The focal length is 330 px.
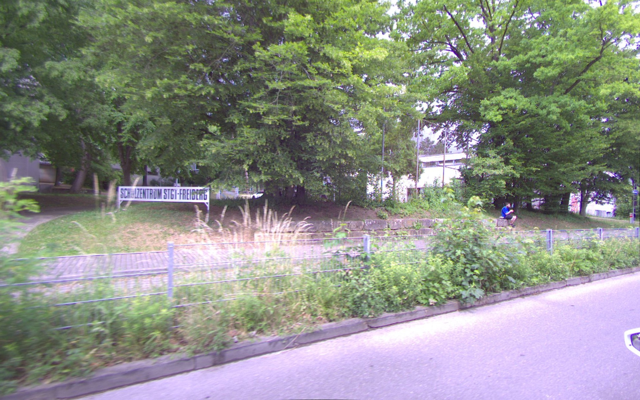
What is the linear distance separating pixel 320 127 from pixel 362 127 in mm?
1704

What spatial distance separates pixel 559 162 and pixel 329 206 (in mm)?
12409

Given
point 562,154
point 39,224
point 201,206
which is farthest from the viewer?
point 562,154

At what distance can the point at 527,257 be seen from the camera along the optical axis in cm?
648

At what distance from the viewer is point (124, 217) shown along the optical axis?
1095 centimetres

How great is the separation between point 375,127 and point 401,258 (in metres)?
5.46

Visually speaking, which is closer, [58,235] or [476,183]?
[58,235]

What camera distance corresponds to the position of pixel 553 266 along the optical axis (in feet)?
21.7

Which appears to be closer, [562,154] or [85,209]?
[85,209]

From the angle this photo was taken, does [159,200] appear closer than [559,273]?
No

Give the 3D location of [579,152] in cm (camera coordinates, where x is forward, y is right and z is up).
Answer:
(1712, 1339, 252)

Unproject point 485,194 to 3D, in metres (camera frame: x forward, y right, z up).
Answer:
(18.10, 9.01, 0.40)

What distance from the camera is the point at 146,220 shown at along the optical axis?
10727mm

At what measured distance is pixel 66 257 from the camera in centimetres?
726

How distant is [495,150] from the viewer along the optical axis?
18.6 metres

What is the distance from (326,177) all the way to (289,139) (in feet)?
8.68

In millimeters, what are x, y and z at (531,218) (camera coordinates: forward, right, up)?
(20031, 12731, -959)

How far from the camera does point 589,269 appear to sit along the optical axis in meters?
7.34

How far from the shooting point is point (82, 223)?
34.2ft

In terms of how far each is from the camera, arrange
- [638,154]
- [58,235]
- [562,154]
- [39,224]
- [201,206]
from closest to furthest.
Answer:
[58,235] < [39,224] < [201,206] < [562,154] < [638,154]

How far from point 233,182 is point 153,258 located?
3.30m

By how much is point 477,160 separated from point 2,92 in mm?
19384

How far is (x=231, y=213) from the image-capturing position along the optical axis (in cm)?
1159
